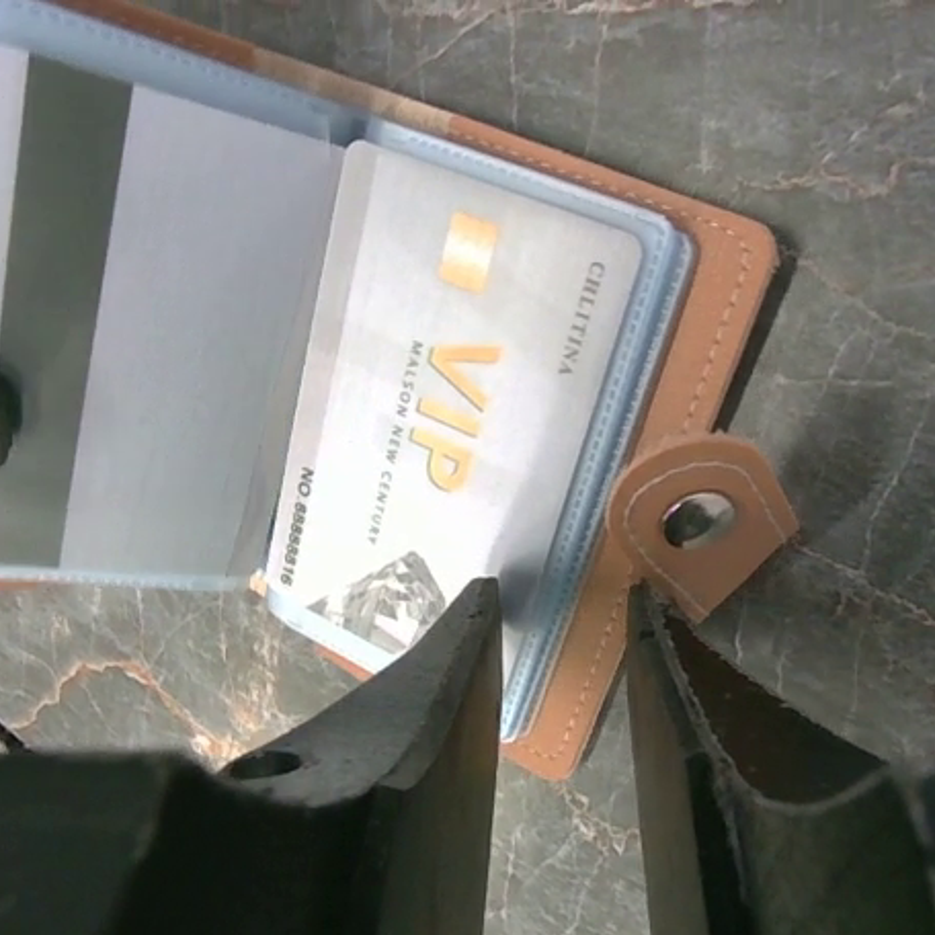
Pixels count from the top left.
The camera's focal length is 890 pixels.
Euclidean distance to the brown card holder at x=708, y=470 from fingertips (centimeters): 3.4
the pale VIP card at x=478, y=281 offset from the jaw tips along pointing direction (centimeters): 3.5
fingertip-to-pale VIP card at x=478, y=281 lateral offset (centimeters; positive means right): -1.4
